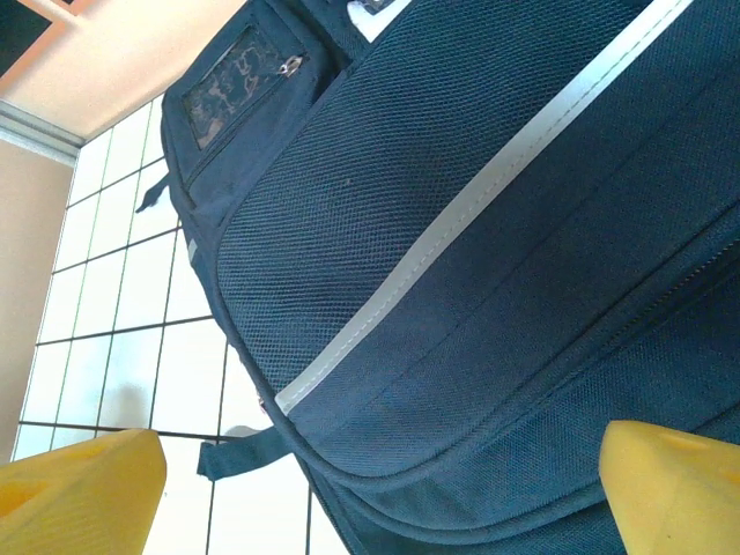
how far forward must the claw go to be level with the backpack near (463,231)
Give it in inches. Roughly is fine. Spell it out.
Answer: Three inches
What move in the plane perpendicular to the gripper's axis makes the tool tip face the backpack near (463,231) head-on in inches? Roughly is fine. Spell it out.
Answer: One inch right / one inch up
